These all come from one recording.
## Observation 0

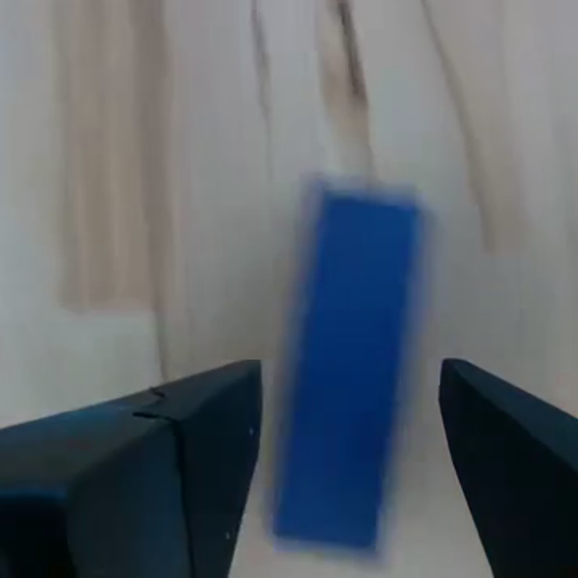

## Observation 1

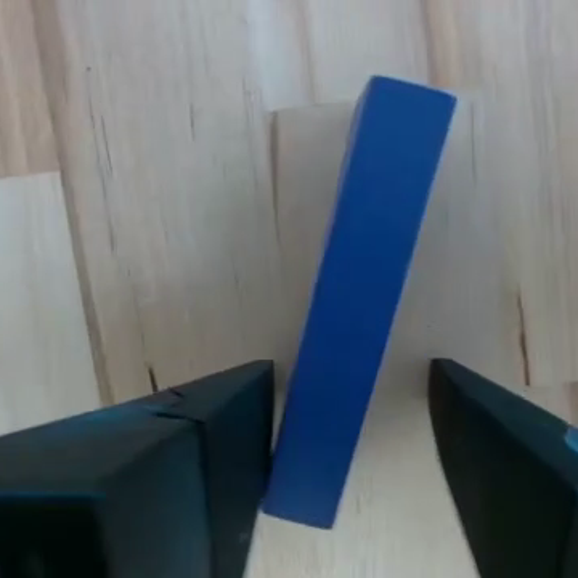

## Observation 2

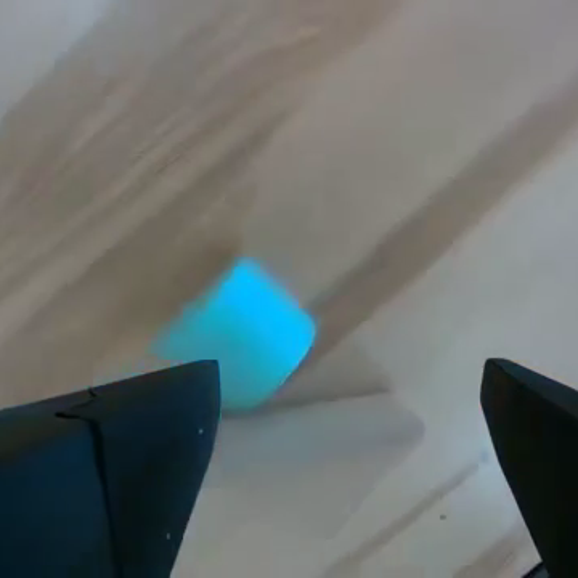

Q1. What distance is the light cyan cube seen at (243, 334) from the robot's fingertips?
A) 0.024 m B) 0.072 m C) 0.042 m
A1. C) 0.042 m

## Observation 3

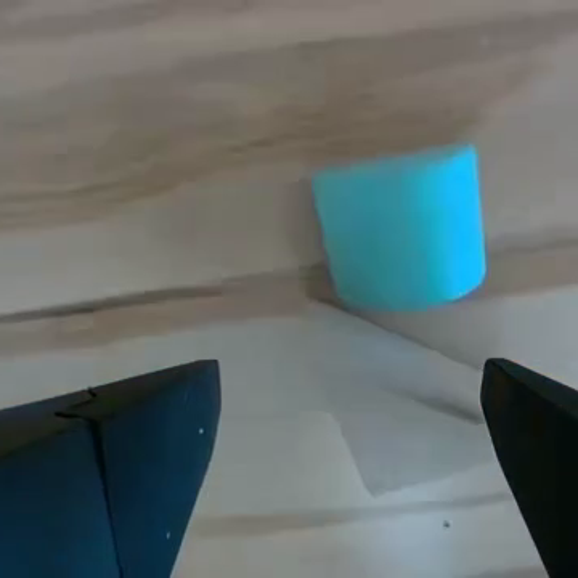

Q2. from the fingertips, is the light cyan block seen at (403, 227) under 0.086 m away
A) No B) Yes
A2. B) Yes

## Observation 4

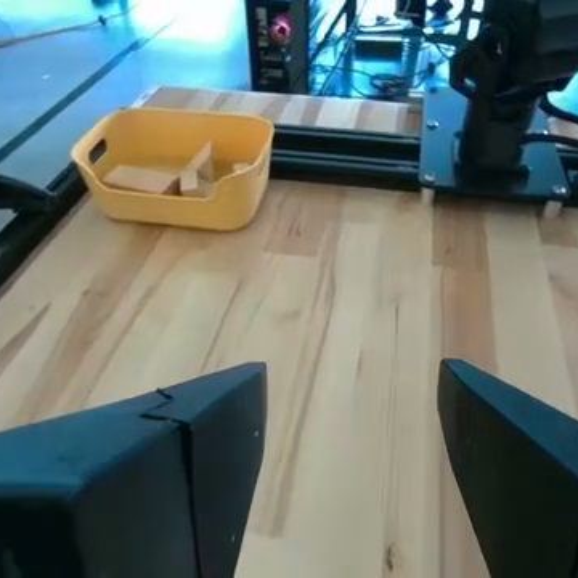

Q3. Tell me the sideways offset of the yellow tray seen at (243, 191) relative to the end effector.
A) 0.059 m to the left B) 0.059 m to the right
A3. A) 0.059 m to the left

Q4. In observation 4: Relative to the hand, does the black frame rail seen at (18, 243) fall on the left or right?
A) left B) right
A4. A) left

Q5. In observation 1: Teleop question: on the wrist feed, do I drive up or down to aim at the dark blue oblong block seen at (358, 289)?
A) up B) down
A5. A) up

